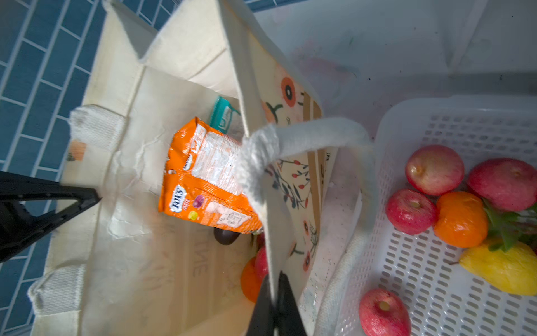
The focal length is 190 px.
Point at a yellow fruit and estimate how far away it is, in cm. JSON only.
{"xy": [487, 266], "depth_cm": 21.1}
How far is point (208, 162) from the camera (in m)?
0.215
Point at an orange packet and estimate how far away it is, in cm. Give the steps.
Pixel: (202, 196)
Edges: (206, 225), (227, 136)
Size in the image = √((227 - 206)² + (225 - 136)²) = 91 px
Physical size ≈ 11.0 cm
Depth = focal length · physical size / size in the image = 190 · 11.0 / 91 = 23.0 cm
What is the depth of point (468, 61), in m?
0.295
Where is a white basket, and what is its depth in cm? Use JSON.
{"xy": [487, 126], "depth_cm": 20.8}
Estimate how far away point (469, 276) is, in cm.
24.7
